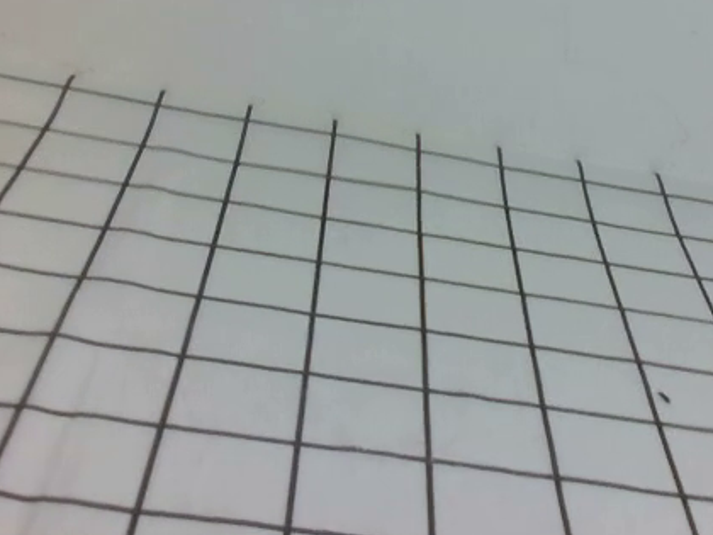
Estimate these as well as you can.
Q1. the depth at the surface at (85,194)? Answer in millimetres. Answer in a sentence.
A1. It's about 489 millimetres away.

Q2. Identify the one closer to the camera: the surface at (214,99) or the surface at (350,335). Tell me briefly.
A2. Going with the surface at (350,335).

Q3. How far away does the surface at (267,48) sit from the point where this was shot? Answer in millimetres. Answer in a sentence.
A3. I'd say 554 millimetres.

